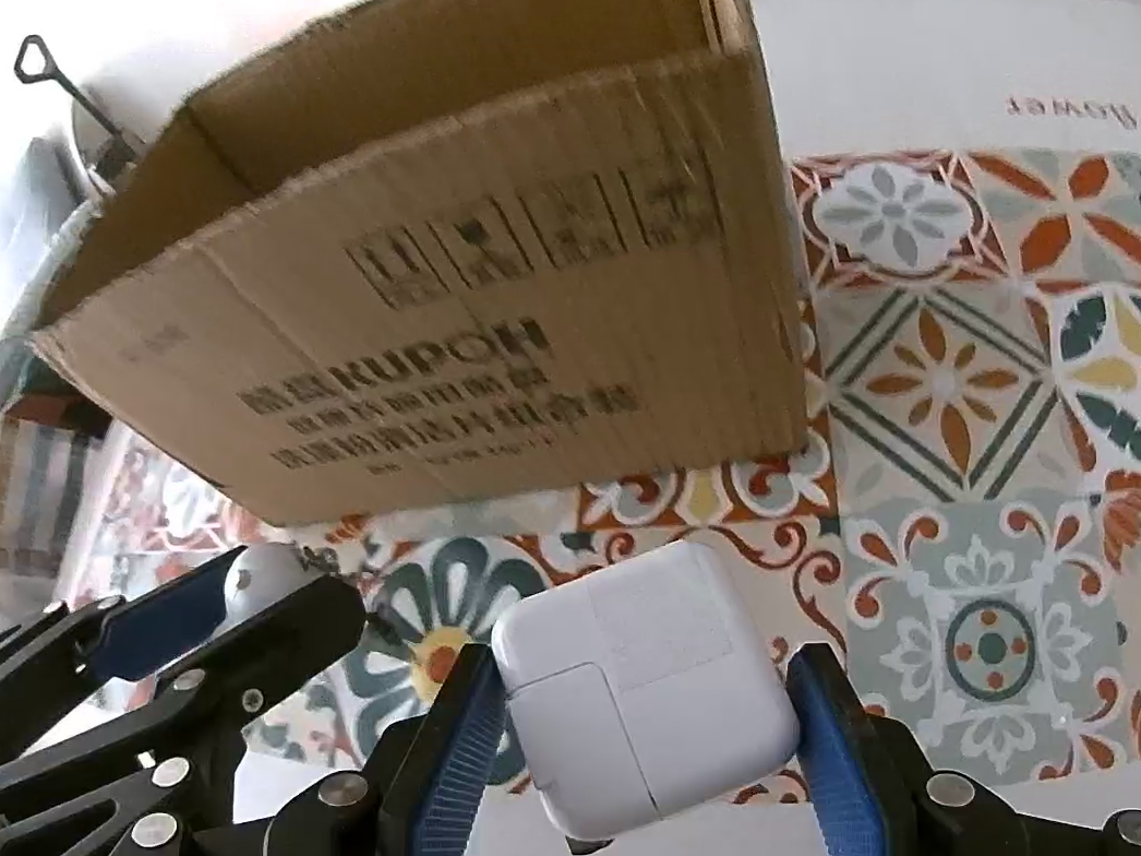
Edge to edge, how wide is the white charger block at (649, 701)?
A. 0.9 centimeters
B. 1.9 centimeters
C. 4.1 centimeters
C

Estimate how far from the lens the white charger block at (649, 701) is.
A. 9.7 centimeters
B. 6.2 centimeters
A

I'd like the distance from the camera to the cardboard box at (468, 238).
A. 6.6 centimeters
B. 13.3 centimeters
B

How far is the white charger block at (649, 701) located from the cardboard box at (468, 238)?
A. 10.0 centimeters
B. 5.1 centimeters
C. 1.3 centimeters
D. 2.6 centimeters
A

